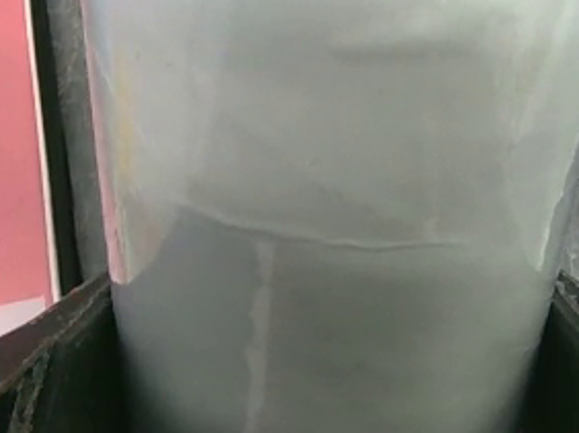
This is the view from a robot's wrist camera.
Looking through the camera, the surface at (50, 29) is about 0.441 metres away.
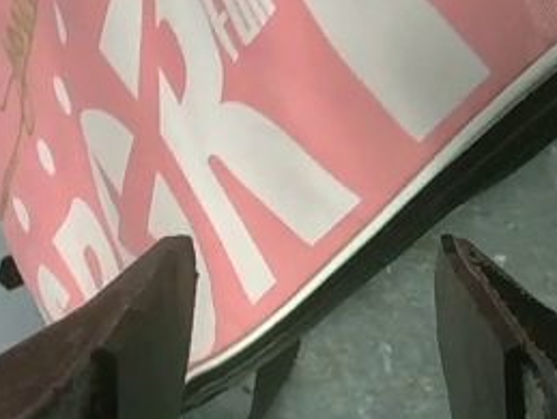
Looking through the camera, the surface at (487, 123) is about 0.147 metres away.
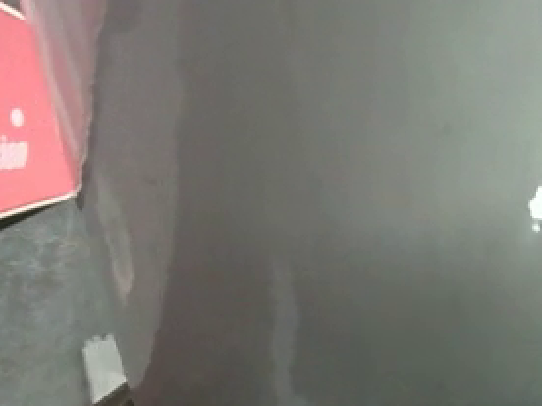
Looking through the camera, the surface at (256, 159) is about 0.065 metres away.
